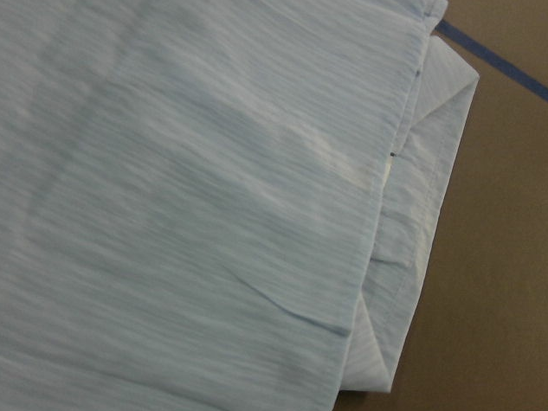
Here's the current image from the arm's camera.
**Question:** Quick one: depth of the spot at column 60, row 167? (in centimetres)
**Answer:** 18.0 cm

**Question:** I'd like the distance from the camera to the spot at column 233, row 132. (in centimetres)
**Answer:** 20.2 cm

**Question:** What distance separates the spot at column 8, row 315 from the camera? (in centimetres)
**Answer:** 16.7 cm

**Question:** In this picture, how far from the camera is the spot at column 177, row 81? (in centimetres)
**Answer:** 19.7 cm

